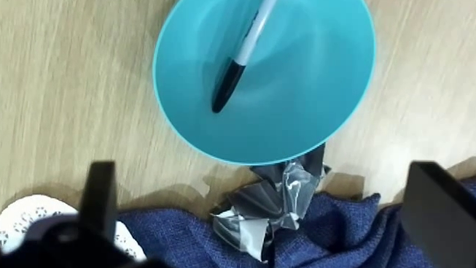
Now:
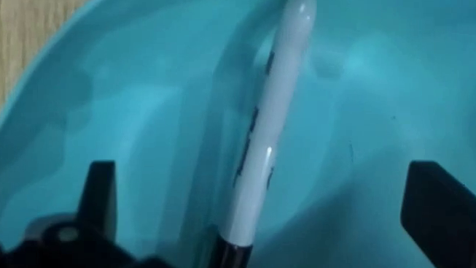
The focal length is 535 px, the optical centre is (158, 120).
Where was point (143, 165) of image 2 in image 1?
[205, 27]
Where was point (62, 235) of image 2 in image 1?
on the gripper
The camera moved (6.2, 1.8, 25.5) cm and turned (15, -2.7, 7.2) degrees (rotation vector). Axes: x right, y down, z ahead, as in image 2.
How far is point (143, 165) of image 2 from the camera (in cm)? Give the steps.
In image 1: (205, 27)
Lens distortion: small
Corrected for the turn = (205, 27) rotated by (-15, 2.7, -7.2) degrees = (227, 161)
Parallax in x = 227 - 143 = 84 px
Pixels from centre = 227 - 158 = 69 px
Depth = (focal length * move right - pixels from centre * move ahead) / parallax = (535 * 6.2 - 69 * 25.5) / 84 = (3317 - 1759.5) / 84 = 1557.5 / 84 = 18.5 cm
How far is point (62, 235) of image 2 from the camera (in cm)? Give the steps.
In image 1: it moves with the camera, so can't triangulate
Depth ~ 11.4 cm
